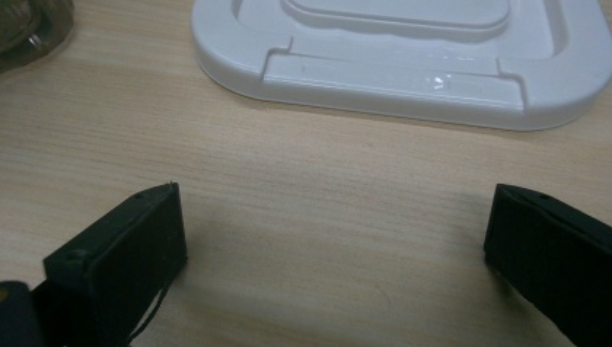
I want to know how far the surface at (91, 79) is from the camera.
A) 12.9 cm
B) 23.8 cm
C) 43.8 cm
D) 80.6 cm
A
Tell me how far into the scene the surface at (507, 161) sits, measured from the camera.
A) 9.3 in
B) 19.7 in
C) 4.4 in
C
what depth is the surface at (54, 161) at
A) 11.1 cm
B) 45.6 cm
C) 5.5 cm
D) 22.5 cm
A
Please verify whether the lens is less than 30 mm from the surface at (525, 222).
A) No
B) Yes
A
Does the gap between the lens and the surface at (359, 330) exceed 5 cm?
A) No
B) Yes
B
